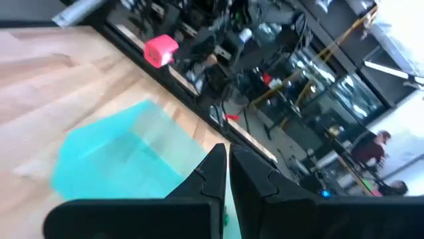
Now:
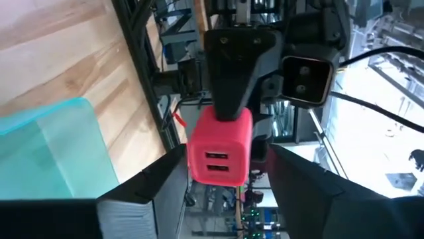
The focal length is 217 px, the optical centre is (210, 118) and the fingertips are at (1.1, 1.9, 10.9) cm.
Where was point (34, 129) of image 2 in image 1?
[138, 139]
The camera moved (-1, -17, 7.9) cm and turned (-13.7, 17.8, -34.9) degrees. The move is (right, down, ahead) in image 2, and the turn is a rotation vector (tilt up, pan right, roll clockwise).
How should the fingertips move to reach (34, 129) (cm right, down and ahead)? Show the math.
In image 1: (138, 139)
Lens distortion: small
Without the rotation = (138, 139) rotated by (13.7, -17.8, 34.9) degrees = (70, 11)
Shift in y = 11 - 129 = -118 px
Pixels from centre = 11 - 118 = -107 px
Depth = (focal length · move down - pixels from centre · move ahead) / shift = (217 · (-17) - (-107) · 7.9) / (-118) = (-3689 - (-845.3)) / (-118) = -2843.7 / (-118) = 24.1 cm
Right of the camera ≈ -19.9 cm
Down from the camera ≈ 1.3 cm
From the fingertips = (right, down, depth) - fingertips = (-19.9, 1.3, 24.1) - (1.1, 1.9, 10.9) = (-21.0, -0.6, 13.2) cm
Between the fingers? no
